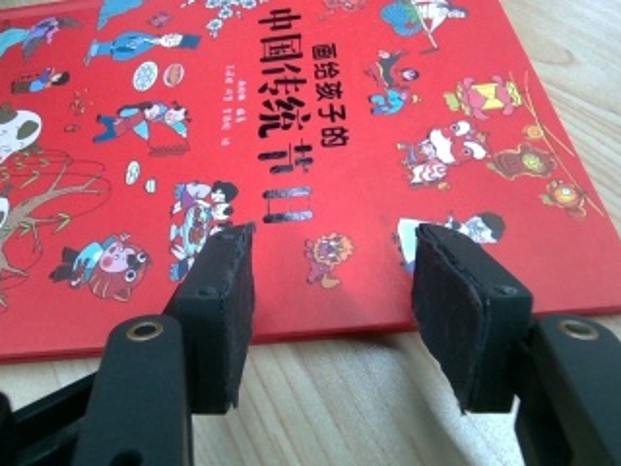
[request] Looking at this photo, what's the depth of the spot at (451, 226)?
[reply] Around 122 mm
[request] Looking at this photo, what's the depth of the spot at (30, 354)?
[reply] Around 114 mm
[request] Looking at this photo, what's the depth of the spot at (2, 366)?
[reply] Around 122 mm
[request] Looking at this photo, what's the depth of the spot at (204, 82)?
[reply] Around 162 mm
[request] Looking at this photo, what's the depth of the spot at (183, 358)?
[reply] Around 60 mm
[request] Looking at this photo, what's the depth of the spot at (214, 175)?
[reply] Around 139 mm
